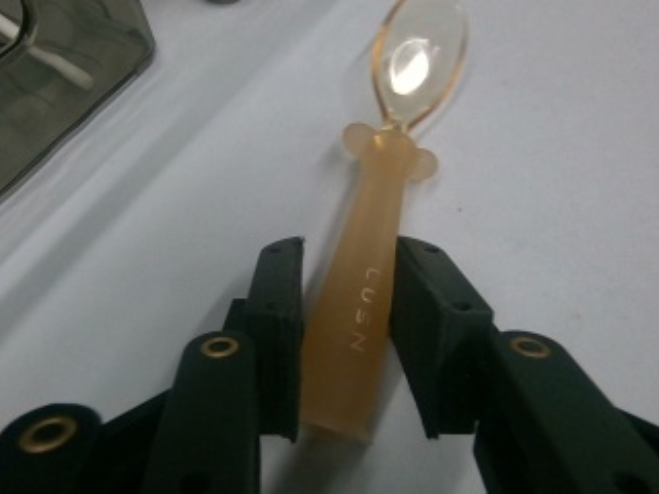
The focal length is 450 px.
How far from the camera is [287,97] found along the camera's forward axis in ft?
0.47

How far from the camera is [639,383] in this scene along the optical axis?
11.1 cm

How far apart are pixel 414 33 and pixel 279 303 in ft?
0.33

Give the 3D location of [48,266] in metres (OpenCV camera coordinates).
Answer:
(-0.076, 0.005, 0.116)

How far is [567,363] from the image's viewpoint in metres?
0.07

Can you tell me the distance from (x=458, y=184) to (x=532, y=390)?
0.08 metres

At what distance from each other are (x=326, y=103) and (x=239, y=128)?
29 millimetres

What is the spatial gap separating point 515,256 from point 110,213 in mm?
113

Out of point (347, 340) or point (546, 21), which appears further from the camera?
point (546, 21)

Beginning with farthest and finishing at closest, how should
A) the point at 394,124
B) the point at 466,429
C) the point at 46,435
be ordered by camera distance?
1. the point at 394,124
2. the point at 466,429
3. the point at 46,435

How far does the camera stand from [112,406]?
0.10 metres

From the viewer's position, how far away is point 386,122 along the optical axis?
12.4cm

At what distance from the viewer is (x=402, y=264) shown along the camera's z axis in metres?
0.09

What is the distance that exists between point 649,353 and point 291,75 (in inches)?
5.05

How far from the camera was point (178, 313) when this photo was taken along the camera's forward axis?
11.3 centimetres

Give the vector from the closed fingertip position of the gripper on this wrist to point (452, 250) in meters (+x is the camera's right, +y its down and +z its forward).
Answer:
(0.029, -0.007, 0.010)

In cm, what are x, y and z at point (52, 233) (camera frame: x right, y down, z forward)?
(-7.7, -0.4, 12.0)

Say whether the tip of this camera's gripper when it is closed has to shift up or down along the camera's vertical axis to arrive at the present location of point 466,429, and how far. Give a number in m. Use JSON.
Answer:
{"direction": "down", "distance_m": 0.023}

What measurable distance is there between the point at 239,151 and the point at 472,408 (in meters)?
0.10

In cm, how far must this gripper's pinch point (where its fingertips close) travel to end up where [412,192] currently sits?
3.3

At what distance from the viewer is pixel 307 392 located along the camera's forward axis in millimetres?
81

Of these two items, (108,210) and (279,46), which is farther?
(279,46)

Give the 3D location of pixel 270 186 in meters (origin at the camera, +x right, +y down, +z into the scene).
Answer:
(-0.017, -0.018, 0.129)

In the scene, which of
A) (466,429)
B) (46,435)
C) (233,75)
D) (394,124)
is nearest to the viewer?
(46,435)

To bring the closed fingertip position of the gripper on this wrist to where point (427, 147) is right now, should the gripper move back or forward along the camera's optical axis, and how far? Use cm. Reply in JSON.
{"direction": "forward", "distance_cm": 2.1}

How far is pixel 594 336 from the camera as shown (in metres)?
0.12

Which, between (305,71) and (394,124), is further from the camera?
(305,71)
